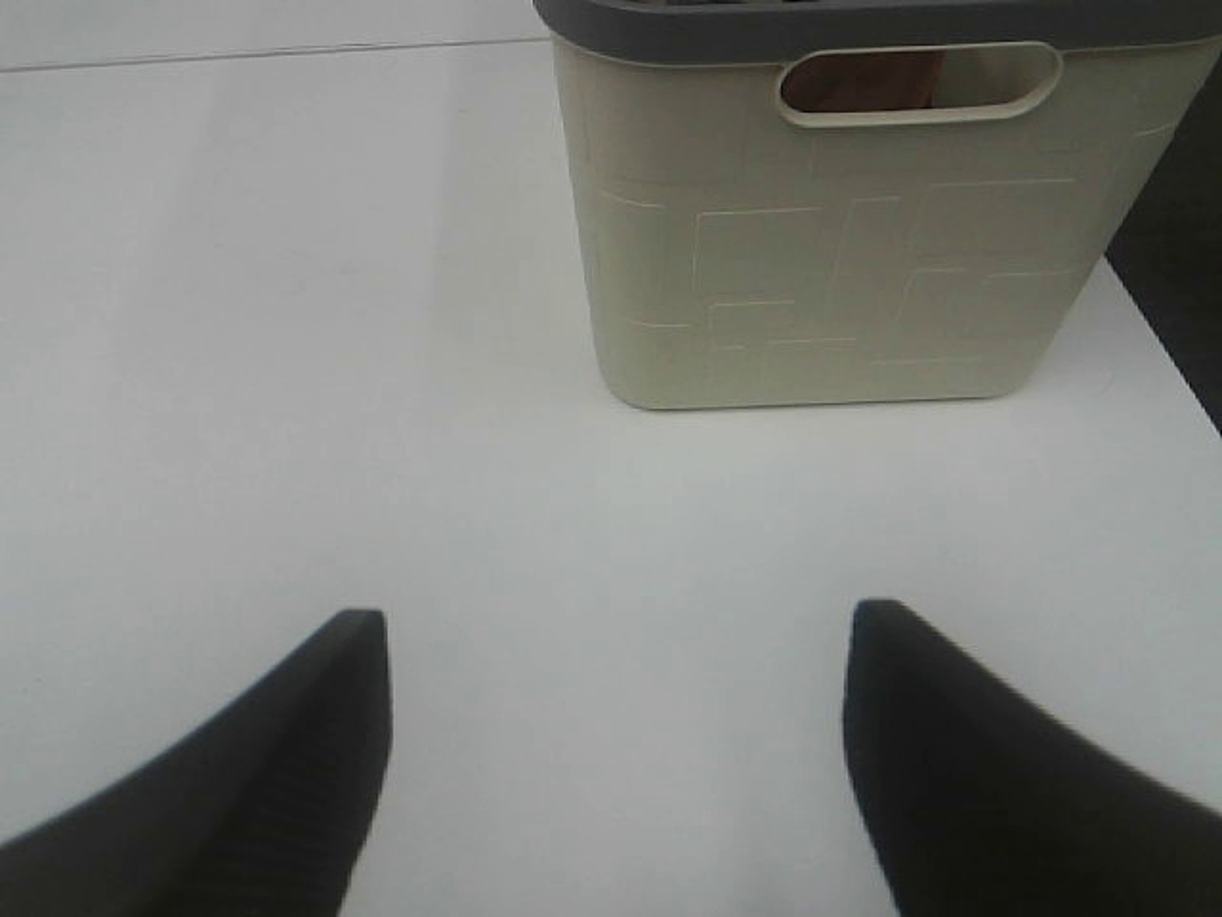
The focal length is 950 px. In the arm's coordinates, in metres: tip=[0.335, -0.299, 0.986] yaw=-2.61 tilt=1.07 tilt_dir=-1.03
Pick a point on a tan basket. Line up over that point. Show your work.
Tan basket: at (862, 249)
Where the gripper would land: below the picture
Gap right in the picture ≈ 0.103 m
Gap up in the picture ≈ 0.246 m
Picture right, in the arm's axes = (cos(yaw), sin(yaw)) = (cos(-2.61), sin(-2.61)) = (-0.862, -0.507)
Picture up, in the arm's axes = (-sin(yaw), cos(yaw)) = (0.507, -0.862)
Move = gap right × picture right + gap up × picture up = 0.103 × (-0.862, -0.507) + 0.246 × (0.507, -0.862) = (0.036, -0.264) m
Target = tip + move = (0.335, -0.299) + (0.036, -0.264) = (0.371, -0.563) m
Length of the move = √(0.036² + (-0.264)²) = 0.266 m
Lined up before moving (within 0.02 m)? 0.266 ≥ 0.02, so no
